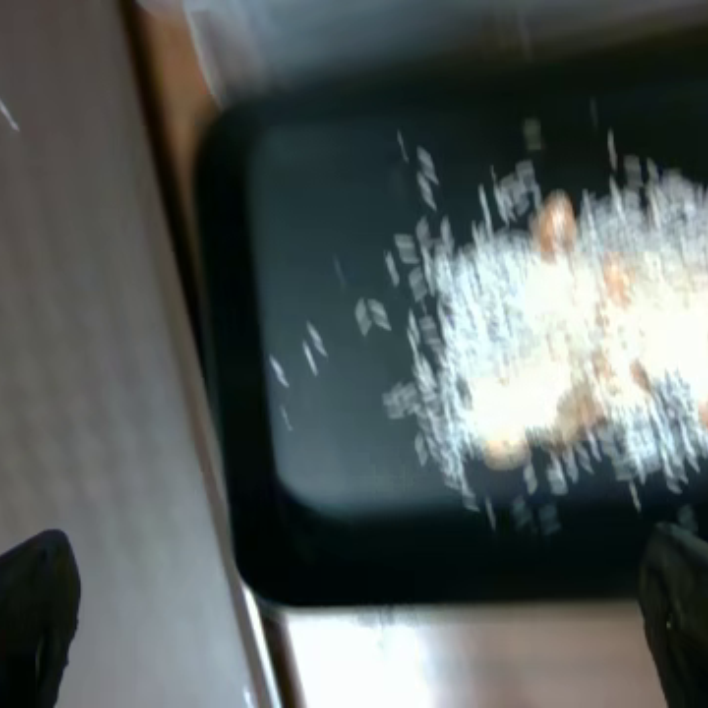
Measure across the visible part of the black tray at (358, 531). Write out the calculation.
Real span: about 18.8 cm
Edges: (585, 59), (606, 594)
Span in the image = sqrt((606 - 585)^2 + (594 - 59)^2) = 535 px
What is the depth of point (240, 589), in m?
0.271
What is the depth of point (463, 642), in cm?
26.8
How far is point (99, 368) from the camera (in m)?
0.265
